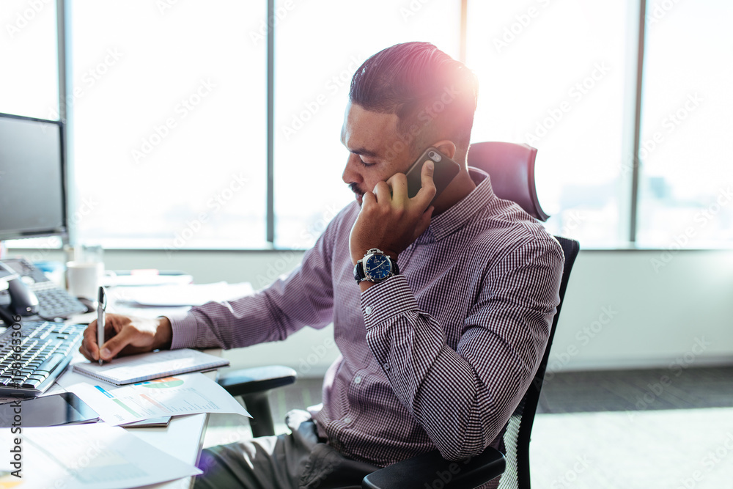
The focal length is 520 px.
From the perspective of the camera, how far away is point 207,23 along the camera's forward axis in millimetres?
2887

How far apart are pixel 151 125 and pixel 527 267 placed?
8.43 feet

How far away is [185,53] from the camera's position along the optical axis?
9.42ft

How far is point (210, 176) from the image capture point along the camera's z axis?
2.96 m

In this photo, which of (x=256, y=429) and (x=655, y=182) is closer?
(x=256, y=429)

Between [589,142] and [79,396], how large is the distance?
10.7 ft

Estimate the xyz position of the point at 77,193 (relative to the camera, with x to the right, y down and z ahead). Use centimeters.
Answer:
(-165, -29, 294)

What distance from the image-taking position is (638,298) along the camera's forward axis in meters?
3.18

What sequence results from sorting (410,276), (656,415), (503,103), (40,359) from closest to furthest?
(40,359) < (410,276) < (656,415) < (503,103)

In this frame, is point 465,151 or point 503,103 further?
point 503,103

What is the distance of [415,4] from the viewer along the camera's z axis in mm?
3018

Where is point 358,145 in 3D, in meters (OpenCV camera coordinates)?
(-0.02, -0.19, 1.01)

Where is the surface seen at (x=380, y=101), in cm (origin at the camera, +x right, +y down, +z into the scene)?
(3, -28, 100)

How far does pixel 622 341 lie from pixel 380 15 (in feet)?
8.05

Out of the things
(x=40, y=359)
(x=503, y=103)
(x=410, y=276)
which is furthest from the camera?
(x=503, y=103)

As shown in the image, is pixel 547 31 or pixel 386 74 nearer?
pixel 386 74

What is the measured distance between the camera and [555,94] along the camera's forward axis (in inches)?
126

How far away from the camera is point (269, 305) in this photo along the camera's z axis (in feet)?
4.26

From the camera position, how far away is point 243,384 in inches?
41.8

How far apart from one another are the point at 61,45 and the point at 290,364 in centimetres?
214

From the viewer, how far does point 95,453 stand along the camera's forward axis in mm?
597

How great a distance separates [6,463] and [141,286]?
116 centimetres

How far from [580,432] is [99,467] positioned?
228 centimetres
